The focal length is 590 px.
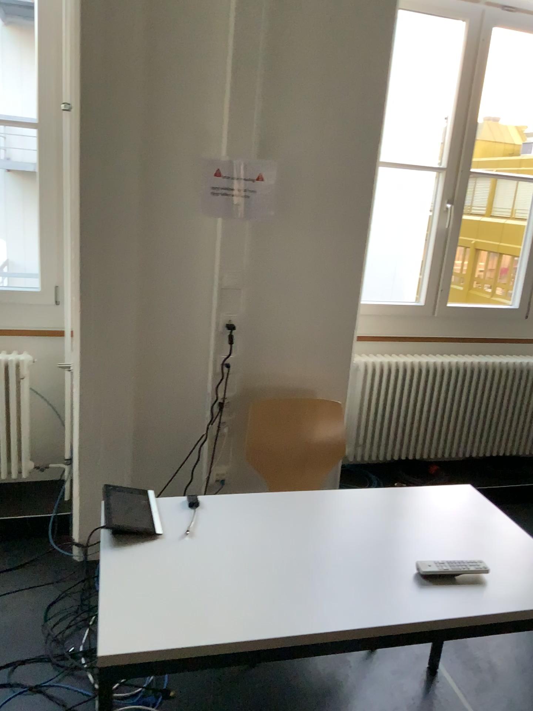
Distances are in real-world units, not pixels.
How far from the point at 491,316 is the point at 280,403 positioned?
166 cm

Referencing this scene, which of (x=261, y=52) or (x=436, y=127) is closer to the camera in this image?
(x=261, y=52)

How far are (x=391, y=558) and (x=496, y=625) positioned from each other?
279mm

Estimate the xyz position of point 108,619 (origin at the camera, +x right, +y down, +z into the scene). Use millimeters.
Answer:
(-328, 567, 1232)

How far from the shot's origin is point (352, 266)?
8.35ft

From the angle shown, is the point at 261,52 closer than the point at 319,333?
Yes

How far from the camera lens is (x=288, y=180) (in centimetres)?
241

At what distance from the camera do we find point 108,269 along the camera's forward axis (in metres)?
2.28

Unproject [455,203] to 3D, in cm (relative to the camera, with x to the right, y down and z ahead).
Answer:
(102, -78, 318)

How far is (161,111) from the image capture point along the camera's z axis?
2.19 m

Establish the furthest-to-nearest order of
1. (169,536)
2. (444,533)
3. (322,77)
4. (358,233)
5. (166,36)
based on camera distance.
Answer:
(358,233) → (322,77) → (166,36) → (444,533) → (169,536)

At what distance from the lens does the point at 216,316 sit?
2436 mm

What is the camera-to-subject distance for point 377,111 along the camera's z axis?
7.86 ft

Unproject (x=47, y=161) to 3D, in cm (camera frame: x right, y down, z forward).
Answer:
(-97, -83, 262)

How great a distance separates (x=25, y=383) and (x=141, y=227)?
99 centimetres

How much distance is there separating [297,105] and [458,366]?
1747 mm

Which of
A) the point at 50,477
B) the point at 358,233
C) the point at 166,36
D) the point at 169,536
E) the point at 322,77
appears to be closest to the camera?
the point at 169,536

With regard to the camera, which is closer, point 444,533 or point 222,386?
point 444,533

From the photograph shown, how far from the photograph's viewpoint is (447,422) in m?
3.40

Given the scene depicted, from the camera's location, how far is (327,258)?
2.53 metres

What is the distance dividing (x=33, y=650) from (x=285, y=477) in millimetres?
1083

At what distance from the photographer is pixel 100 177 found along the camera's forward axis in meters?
2.18

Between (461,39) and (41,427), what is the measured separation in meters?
2.87
